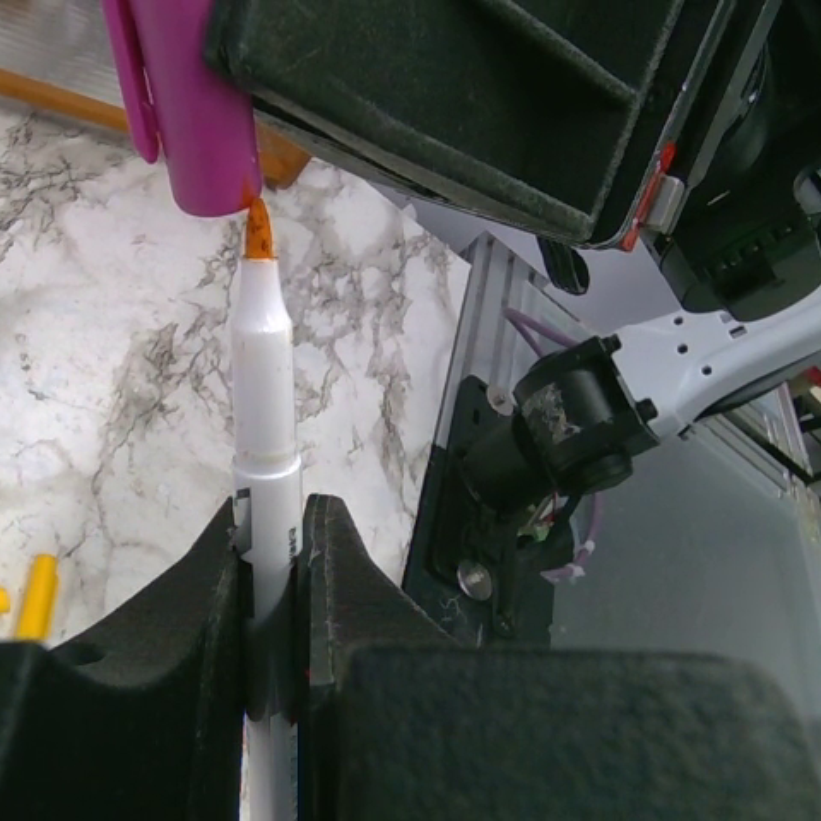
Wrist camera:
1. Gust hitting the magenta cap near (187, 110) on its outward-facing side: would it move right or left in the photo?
right
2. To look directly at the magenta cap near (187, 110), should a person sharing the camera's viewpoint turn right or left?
left
